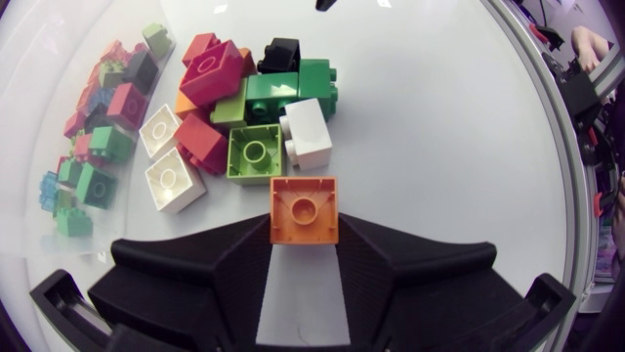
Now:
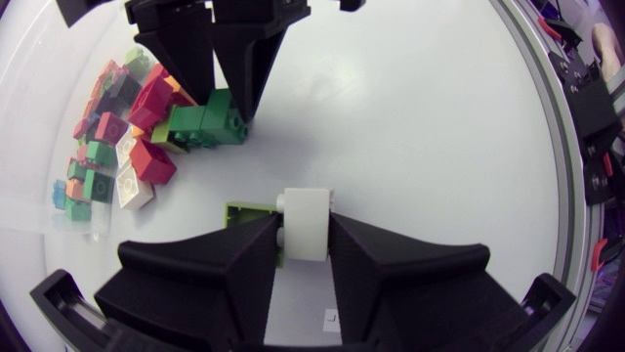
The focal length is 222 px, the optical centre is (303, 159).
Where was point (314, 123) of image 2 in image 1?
[393, 103]
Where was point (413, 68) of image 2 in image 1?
[451, 63]
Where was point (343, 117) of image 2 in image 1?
[414, 99]
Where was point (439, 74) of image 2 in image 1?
[469, 69]
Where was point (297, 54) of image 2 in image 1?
[357, 42]
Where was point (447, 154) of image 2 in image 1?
[488, 130]
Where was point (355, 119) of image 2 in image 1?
[424, 101]
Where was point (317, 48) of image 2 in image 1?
[374, 39]
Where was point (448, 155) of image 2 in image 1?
[489, 131]
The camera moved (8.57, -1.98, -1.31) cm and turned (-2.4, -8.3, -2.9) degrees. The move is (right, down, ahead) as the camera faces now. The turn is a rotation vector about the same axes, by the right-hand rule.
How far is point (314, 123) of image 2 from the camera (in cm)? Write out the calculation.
Match in image 1: (393, 103)
Lens distortion: too large to triangulate
Estimated depth ≈ 15.7 cm
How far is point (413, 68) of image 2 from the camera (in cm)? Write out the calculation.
Match in image 1: (451, 63)
Lens distortion: too large to triangulate
Estimated depth ≈ 15.7 cm
